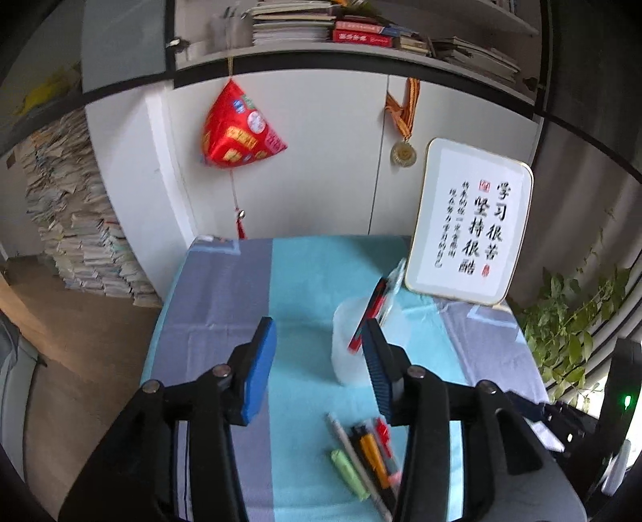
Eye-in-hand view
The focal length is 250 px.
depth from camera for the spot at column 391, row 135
In camera coordinates, the spot at column 391, row 135 has a depth of 20.6 in.
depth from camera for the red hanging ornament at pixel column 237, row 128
In camera coordinates, the red hanging ornament at pixel column 237, row 128 has a depth of 15.4 in.
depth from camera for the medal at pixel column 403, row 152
In camera coordinates, the medal at pixel column 403, row 152 has a depth of 21.5 in.
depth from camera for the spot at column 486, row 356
In camera coordinates, the spot at column 486, row 356 has a depth of 11.1 in.
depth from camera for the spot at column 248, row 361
In camera coordinates, the spot at column 248, row 361 has a depth of 3.2 in.
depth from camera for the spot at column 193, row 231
In camera coordinates, the spot at column 193, row 231 has a depth of 27.0 in.
